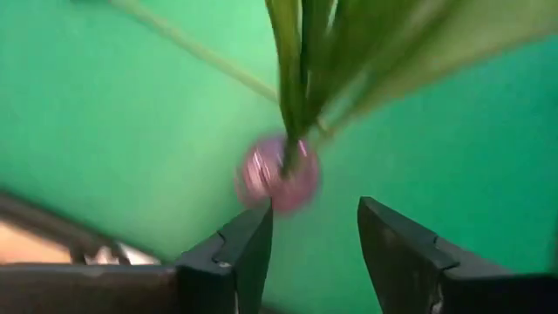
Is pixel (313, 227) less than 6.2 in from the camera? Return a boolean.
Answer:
False
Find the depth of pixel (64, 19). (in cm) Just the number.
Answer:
27.9
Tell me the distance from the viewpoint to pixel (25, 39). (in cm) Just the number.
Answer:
27.0
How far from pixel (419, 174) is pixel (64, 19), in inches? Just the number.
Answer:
16.2
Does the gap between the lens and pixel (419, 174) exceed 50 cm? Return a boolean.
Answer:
False
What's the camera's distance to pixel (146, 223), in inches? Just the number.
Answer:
10.6
